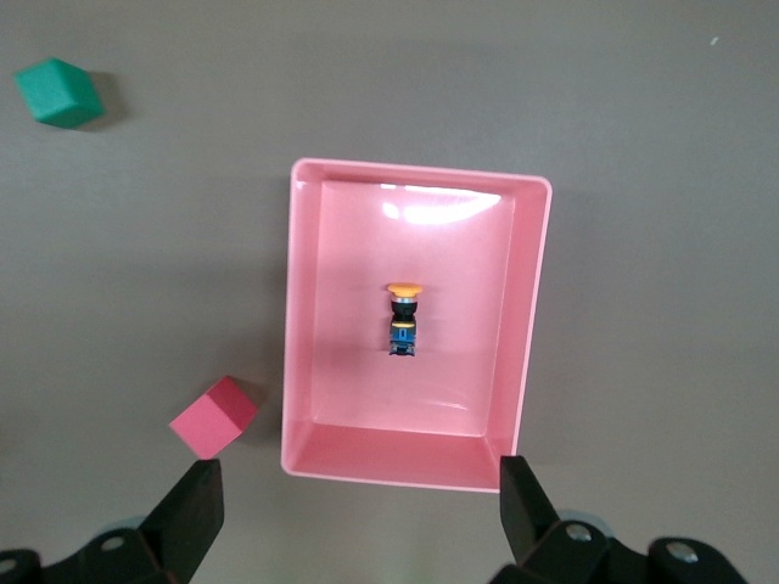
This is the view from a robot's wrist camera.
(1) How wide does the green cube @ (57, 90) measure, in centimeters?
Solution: It measures about 7 centimeters.
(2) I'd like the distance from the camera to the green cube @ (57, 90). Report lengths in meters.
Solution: 0.47 meters, roughly.
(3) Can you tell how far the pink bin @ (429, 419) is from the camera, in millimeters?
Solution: I'd say 581 millimeters.
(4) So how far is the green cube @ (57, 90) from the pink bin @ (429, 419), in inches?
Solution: I get 21 inches.
